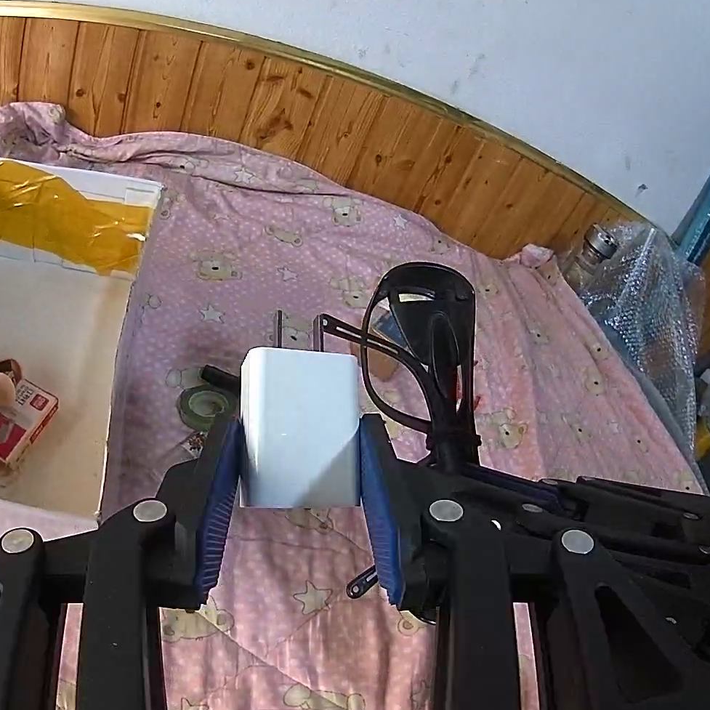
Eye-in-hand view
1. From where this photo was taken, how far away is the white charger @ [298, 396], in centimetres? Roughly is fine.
Maybe 11 cm.
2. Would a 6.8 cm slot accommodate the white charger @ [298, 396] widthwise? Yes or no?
Yes
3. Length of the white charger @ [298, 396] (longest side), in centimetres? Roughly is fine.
Looks like 4 cm.
